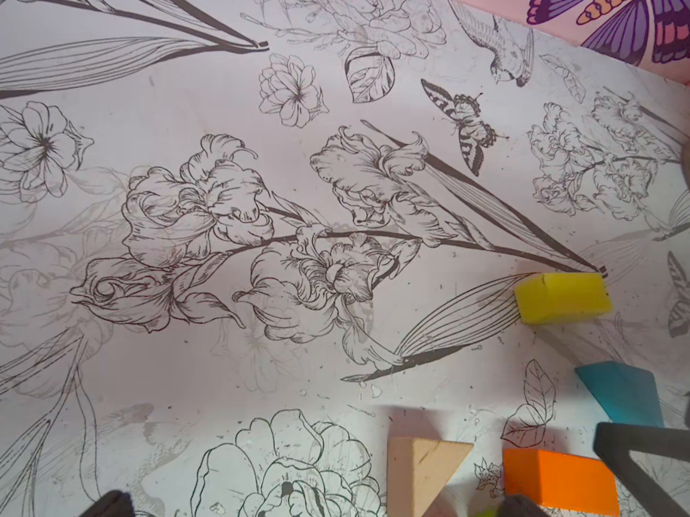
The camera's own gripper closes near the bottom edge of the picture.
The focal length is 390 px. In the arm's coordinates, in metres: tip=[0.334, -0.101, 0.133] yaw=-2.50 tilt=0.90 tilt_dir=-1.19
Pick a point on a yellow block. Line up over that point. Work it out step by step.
Yellow block: pixel (557, 297)
Where the gripper would land: (246, 489)
Error right in the picture ≈ 0.209 m
Error up in the picture ≈ 0.116 m
Picture right, in the arm's axes = (cos(yaw), sin(yaw)) = (cos(-2.50), sin(-2.50)) = (-0.801, -0.598)
Picture up, in the arm's axes = (-sin(yaw), cos(yaw)) = (0.598, -0.801)
Move = error right × picture right + error up × picture up = 0.209 × (-0.801, -0.598) + 0.116 × (0.598, -0.801) = (-0.098, -0.218) m
Target = tip + move = (0.334, -0.101) + (-0.098, -0.218) = (0.236, -0.319) m
Distance to move = √((-0.098)² + (-0.218)²) = 0.239 m
Lined up already (within 0.02 m)? 0.239 ≥ 0.02, so no
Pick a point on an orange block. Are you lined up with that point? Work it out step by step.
Orange block: pixel (564, 481)
Where the gripper would land: (246, 489)
Error right in the picture ≈ 0.185 m
Error up in the picture ≈ 0.003 m
Picture right, in the arm's axes = (cos(yaw), sin(yaw)) = (cos(-2.50), sin(-2.50)) = (-0.801, -0.598)
Picture up, in the arm's axes = (-sin(yaw), cos(yaw)) = (0.598, -0.801)
Move = error right × picture right + error up × picture up = 0.185 × (-0.801, -0.598) + 0.003 × (0.598, -0.801) = (-0.146, -0.113) m
Target = tip + move = (0.334, -0.101) + (-0.146, -0.113) = (0.188, -0.214) m
Distance to move = √((-0.146)² + (-0.113)²) = 0.185 m
Lined up (within 0.02 m)? 0.185 ≥ 0.02, so no
